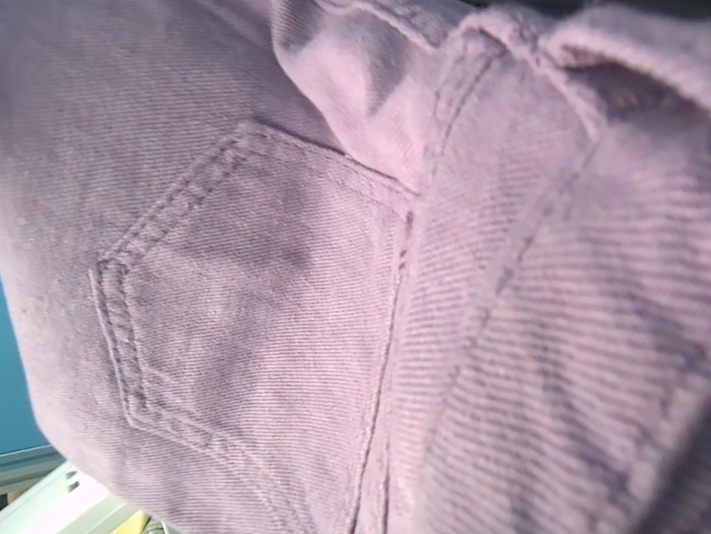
**Question:** Would the spot at 12,14 be farther from the viewpoint than the spot at 288,78? (yes/no)
**Answer:** yes

**Question:** Give me the difference in range between the spot at 225,289 and the spot at 373,110, the first being farther. (in centimetres)
**Answer:** around 2.9 centimeters

**Question:** Which one is less deep in the scene, the spot at 353,504 or the spot at 50,251?
**Answer:** the spot at 353,504

**Question:** If I drew a straight line from the spot at 225,289 to the stitched pocket @ 256,300, how long would it be (centimetres)?
**Answer:** around 0.9 centimeters

**Question:** What depth would a depth sensor at the camera report for the stitched pocket @ 256,300 (centimetres)?
**Answer:** around 15.8 centimeters

